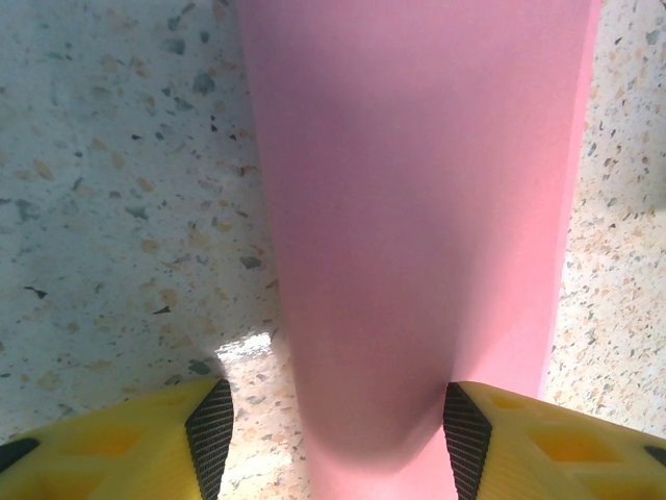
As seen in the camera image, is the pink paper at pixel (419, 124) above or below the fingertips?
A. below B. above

B

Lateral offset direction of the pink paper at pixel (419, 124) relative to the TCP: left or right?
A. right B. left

A

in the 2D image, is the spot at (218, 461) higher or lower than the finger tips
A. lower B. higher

A

